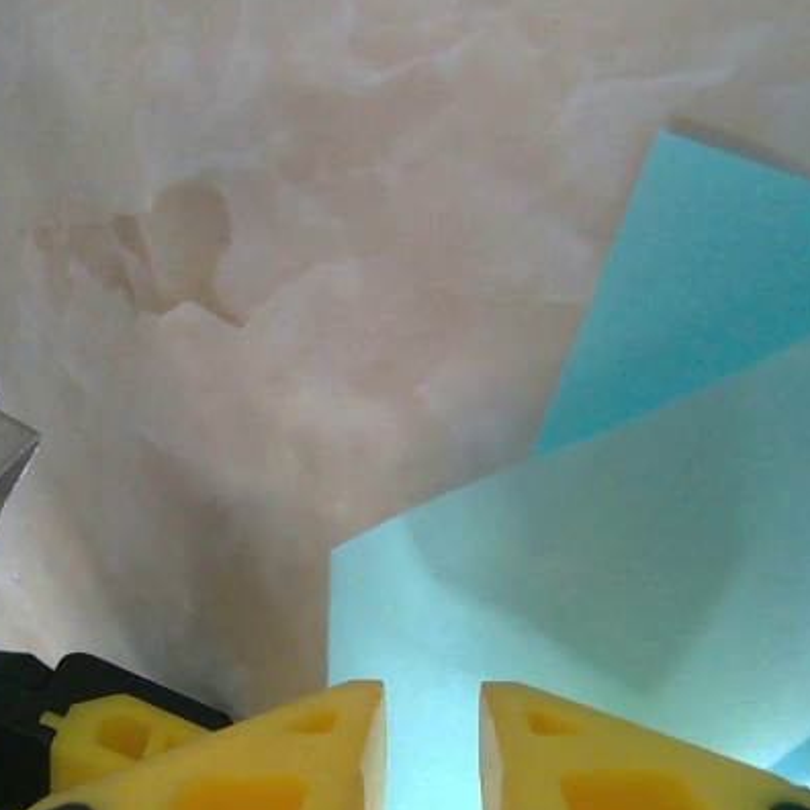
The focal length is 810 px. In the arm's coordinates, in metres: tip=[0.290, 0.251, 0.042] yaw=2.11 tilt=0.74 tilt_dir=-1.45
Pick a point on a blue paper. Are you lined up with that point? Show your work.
Blue paper: at (741, 256)
Spot straight below the gripper: (572, 631)
Error right in the image ≈ 0.021 m
Error up in the image ≈ 0.053 m
Image right, in the arm's axes = (cos(yaw), sin(yaw)) = (cos(2.11), sin(2.11)) = (-0.513, 0.858)
Image up, in the arm's axes = (-sin(yaw), cos(yaw)) = (-0.858, -0.513)
Move = error right × image right + error up × image up = 0.021 × (-0.513, 0.858) + 0.053 × (-0.858, -0.513) = (-0.056, -0.009) m
New position = tip + move = (0.290, 0.251) + (-0.056, -0.009) = (0.234, 0.242) m
Distance to move = √((-0.056)² + (-0.009)²) = 0.057 m
Lined up (within 0.02 m)? 0.057 ≥ 0.02, so no
